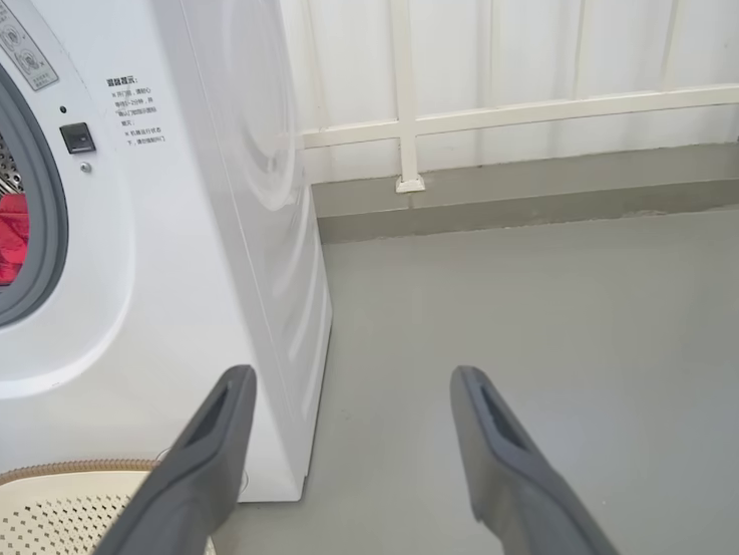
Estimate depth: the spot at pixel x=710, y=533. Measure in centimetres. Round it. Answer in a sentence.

From the viewpoint of this photo, the spot at pixel x=710, y=533 is 48 cm away.

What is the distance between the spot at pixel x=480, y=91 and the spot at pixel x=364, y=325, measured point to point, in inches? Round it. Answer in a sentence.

The distance separating the spot at pixel x=480, y=91 and the spot at pixel x=364, y=325 is roughly 23 in.

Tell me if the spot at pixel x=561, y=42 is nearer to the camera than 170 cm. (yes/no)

Yes

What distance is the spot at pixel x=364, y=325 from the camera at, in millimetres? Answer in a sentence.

In camera coordinates, the spot at pixel x=364, y=325 has a depth of 839 mm.

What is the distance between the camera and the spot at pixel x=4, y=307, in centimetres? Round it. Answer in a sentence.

From where the picture was taken, the spot at pixel x=4, y=307 is about 43 cm away.

